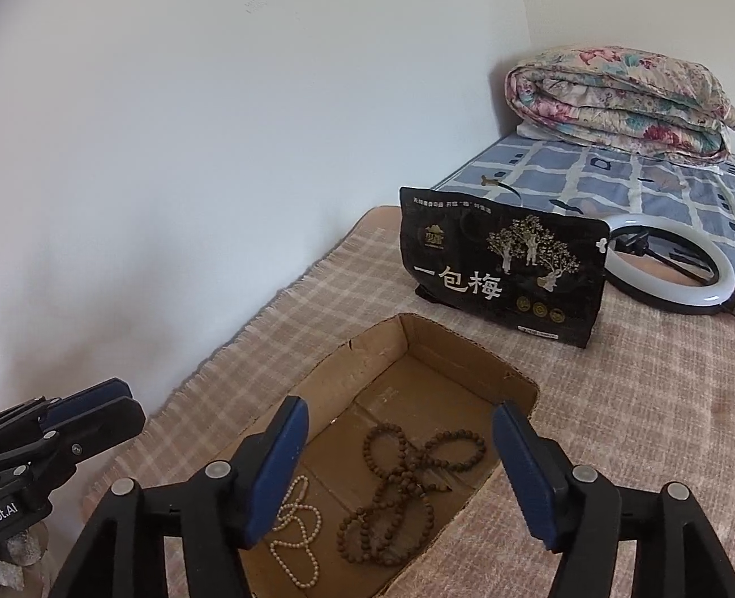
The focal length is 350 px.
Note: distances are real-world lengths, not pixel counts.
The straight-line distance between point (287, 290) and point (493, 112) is 86.3 cm.
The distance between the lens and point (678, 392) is 23.6 cm.
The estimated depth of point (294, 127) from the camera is 48.1 cm.
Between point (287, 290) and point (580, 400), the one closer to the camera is point (580, 400).
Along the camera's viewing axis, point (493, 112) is 92.7 cm out.
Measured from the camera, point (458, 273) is 38.3 cm away.
